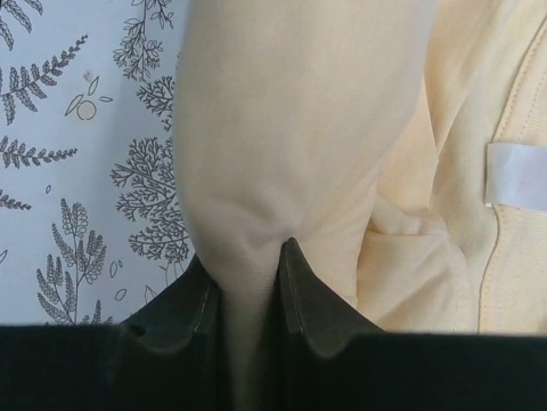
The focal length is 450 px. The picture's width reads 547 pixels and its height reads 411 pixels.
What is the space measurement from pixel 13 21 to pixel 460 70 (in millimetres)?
166

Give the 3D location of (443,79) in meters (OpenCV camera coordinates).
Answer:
(0.060, -0.044, 0.158)

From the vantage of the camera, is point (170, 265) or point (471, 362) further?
point (170, 265)

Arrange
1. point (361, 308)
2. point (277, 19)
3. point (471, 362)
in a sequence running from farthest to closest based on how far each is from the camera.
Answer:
point (361, 308)
point (277, 19)
point (471, 362)

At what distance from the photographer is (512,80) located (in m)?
0.168

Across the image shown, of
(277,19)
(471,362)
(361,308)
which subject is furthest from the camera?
(361,308)

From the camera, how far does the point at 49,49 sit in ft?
0.537

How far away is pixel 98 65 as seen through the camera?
0.165m

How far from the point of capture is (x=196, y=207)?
0.347ft

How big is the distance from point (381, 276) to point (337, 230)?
2.6 centimetres

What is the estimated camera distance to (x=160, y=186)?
170mm

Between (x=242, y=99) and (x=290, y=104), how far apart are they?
0.038 ft

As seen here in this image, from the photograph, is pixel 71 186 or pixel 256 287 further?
pixel 71 186

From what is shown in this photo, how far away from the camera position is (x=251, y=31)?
4.03 inches

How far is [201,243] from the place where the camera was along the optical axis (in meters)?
0.106

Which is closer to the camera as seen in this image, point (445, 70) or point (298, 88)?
point (298, 88)

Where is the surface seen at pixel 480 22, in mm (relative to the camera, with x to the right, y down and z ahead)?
(72, -64, 156)

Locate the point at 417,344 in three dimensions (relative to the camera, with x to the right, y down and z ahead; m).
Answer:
(0.011, 0.010, 0.034)

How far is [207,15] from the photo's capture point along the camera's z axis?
0.348 feet

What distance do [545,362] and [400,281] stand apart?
12.3 cm

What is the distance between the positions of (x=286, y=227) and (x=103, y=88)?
0.098 meters

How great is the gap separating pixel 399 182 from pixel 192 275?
86 millimetres

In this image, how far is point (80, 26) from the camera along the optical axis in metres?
0.164
